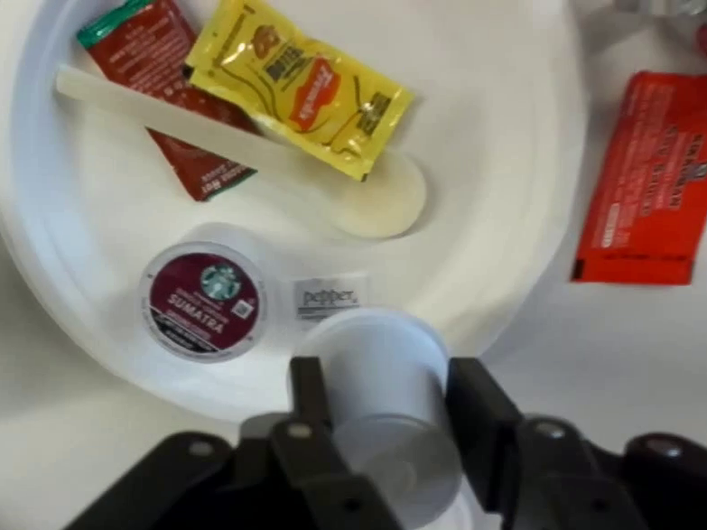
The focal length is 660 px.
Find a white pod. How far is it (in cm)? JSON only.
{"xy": [387, 417], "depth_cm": 14.9}
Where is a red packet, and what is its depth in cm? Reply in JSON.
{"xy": [664, 181], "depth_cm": 26.2}
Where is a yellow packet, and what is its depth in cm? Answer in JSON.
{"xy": [303, 89], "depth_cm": 24.2}
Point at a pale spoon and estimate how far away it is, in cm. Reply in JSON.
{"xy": [387, 200], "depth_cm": 26.2}
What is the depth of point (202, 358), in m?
0.256
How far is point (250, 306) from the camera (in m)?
0.246
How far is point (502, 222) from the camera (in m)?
0.262
